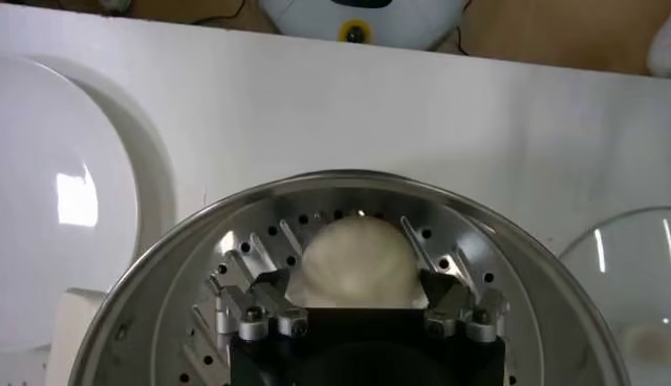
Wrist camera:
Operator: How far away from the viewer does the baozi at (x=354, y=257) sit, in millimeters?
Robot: 200mm
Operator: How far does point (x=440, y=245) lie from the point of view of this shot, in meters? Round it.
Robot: 0.24m
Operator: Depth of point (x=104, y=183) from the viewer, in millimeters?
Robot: 374mm
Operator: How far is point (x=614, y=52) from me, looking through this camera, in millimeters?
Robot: 1109mm
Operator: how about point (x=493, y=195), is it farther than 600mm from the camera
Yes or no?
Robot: no
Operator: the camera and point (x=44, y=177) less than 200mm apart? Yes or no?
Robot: no
